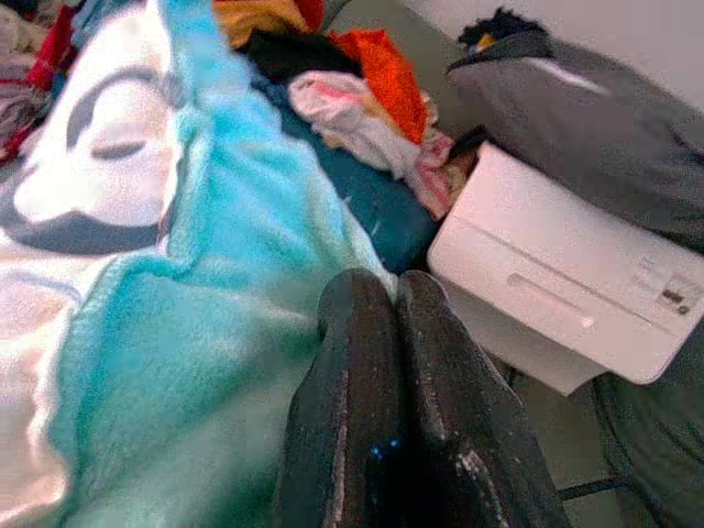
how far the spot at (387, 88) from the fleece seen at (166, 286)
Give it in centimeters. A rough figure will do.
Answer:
73 centimeters
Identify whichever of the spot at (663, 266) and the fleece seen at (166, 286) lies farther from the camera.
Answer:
the spot at (663, 266)
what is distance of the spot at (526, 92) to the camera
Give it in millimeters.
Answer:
607 millimeters
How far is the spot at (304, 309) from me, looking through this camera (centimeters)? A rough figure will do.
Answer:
11 centimeters
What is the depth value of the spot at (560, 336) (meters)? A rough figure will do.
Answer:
0.66 meters
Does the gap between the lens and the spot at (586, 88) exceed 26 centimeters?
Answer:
yes
